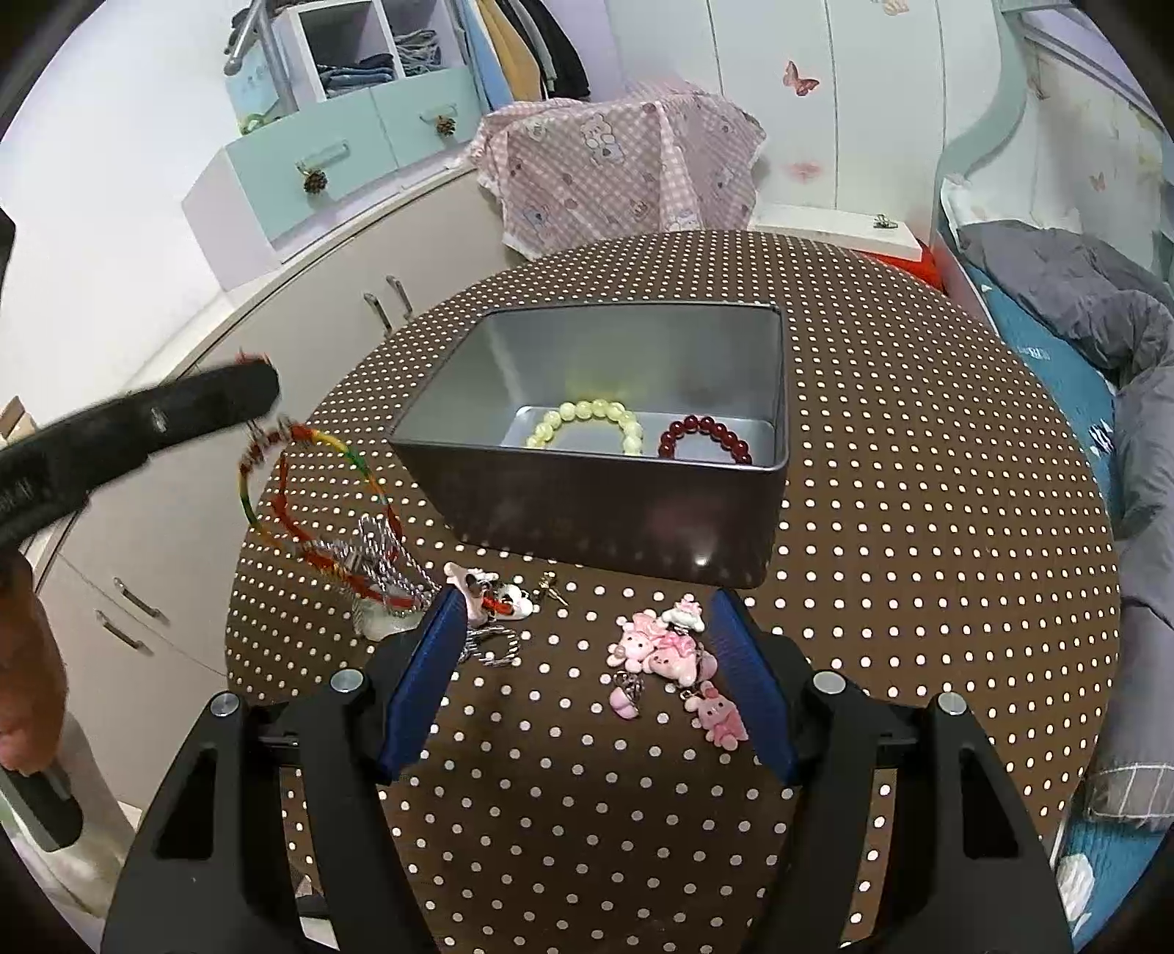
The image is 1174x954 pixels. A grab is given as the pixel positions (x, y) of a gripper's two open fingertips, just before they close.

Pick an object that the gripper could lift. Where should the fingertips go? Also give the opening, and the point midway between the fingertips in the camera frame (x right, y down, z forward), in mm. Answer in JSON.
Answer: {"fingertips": [[738, 445], [820, 460]], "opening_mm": 31, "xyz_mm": [70, -10, 153]}

